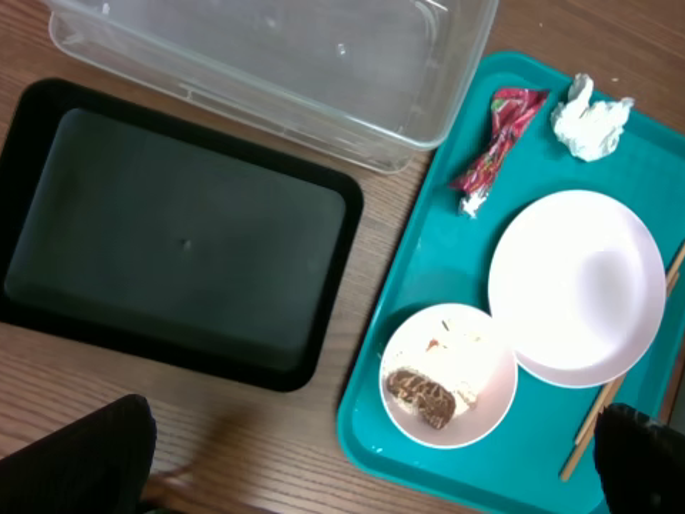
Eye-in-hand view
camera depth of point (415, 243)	16.7 in
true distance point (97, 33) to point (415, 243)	11.8 in
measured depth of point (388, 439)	16.6 in
